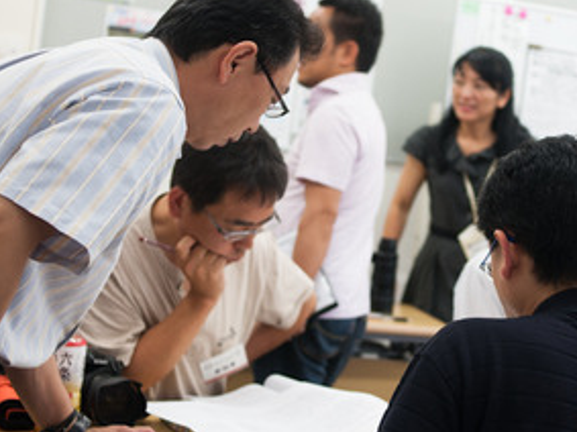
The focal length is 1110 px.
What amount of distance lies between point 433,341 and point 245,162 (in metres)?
0.98

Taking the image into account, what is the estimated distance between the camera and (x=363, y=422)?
2.23m

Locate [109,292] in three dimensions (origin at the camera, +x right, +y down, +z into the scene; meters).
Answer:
(-0.37, 0.16, 2.40)

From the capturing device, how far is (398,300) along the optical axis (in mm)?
4720

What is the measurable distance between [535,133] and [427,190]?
564 mm

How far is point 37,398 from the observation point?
1827 millimetres

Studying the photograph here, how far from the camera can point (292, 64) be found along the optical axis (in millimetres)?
1639

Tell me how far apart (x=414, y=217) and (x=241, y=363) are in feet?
7.87

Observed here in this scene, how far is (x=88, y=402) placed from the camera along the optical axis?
2.05 meters

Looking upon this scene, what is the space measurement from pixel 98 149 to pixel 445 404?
20.3 inches

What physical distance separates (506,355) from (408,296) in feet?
10.1

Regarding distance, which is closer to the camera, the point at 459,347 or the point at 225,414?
the point at 459,347

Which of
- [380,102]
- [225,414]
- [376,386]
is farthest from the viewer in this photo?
[380,102]

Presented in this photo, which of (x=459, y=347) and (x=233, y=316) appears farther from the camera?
(x=233, y=316)

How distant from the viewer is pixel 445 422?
1.35 meters

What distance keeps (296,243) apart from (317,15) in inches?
28.9

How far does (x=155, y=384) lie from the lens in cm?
240

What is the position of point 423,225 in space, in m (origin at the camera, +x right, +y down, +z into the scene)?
(0.57, 0.04, 4.71)

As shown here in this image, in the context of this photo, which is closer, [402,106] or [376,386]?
[376,386]

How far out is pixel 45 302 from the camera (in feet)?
4.81

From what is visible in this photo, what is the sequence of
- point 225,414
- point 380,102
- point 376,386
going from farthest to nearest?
point 380,102, point 376,386, point 225,414

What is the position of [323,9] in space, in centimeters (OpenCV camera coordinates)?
(11, -64, 344)

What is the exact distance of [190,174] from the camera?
2323 millimetres
